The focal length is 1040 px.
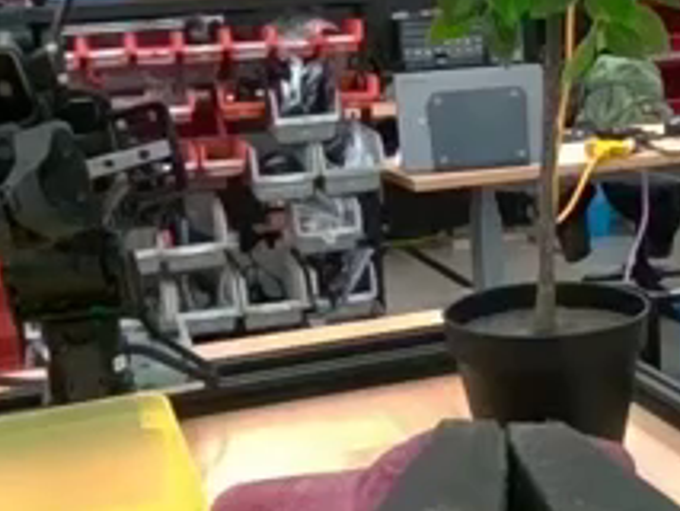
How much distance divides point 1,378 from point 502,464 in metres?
0.78

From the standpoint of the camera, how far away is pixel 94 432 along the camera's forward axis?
0.56 metres

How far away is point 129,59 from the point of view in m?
1.99

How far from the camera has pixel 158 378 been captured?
74.5 cm

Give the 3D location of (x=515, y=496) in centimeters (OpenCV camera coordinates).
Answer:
(1.5, 2.0, 8.5)

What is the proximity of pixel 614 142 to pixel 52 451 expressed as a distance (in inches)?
72.06

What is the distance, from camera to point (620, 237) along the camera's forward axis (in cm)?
332.0

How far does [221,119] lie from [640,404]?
1560 mm

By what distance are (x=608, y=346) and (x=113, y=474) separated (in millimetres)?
273

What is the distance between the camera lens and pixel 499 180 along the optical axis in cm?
210.1

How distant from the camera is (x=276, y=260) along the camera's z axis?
219.7 centimetres

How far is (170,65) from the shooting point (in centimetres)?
203.6

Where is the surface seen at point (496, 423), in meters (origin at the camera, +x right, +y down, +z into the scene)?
(0.015, 0.015, 0.095)

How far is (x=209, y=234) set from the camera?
2.18 m

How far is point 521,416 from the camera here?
0.55 metres

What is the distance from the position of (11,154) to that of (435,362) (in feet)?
1.12

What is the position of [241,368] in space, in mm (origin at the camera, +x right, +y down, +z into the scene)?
(-71, 83, 762)

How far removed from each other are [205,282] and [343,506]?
1815 mm
